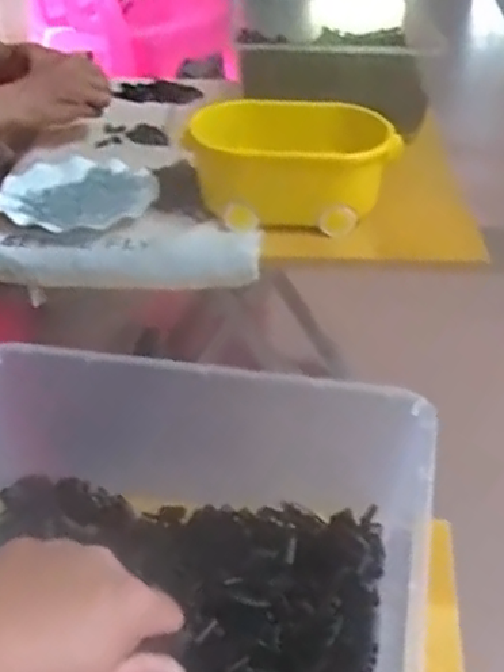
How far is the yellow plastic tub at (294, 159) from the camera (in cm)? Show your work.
Edges: (186, 141), (403, 149)
Real span ≈ 25.8 cm
Span in the image = √((403 − 186)² + (149 − 141)²) = 217 px
Focal length ≈ 820 px
Depth = focal length × real span ÷ span in the image = 820 × 25.8 ÷ 217 = 97.5 cm
